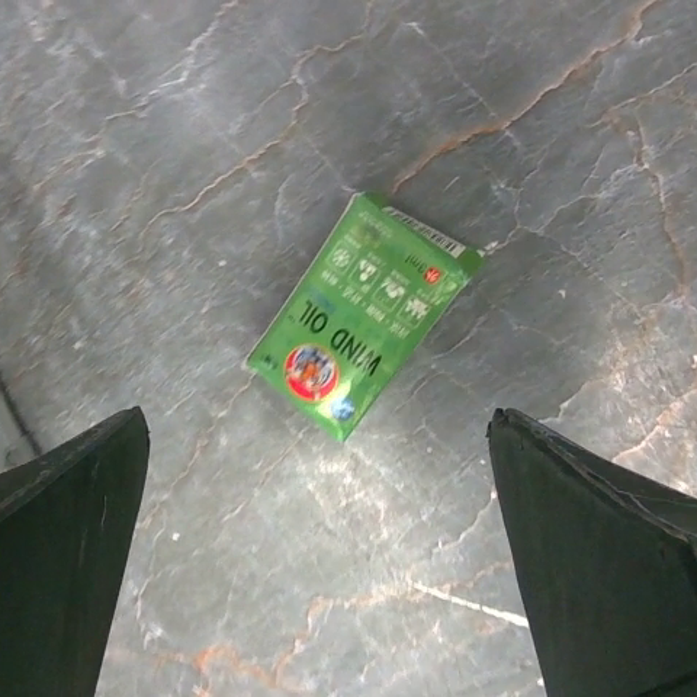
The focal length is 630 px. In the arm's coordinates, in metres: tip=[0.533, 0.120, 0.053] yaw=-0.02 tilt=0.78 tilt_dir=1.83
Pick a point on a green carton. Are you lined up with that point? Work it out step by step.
Green carton: at (384, 279)
Spot straight below the gripper: (332, 406)
Offset right in the picture ~ 0.012 m
Offset up in the picture ~ 0.033 m
Picture right, in the arm's axes = (cos(yaw), sin(yaw)) = (cos(-0.02), sin(-0.02)) = (1.000, -0.020)
Picture up, in the arm's axes = (-sin(yaw), cos(yaw)) = (0.020, 1.000)
Move = offset right * picture right + offset up * picture up = 0.012 * (1.000, -0.020) + 0.033 * (0.020, 1.000) = (0.013, 0.033) m
Target = tip + move = (0.533, 0.120) + (0.013, 0.033) = (0.546, 0.153) m
Distance to move = sqrt(0.013**2 + 0.033**2) = 0.035 m
Lined up (within 0.02 m)? 0.035 >= 0.02, so no
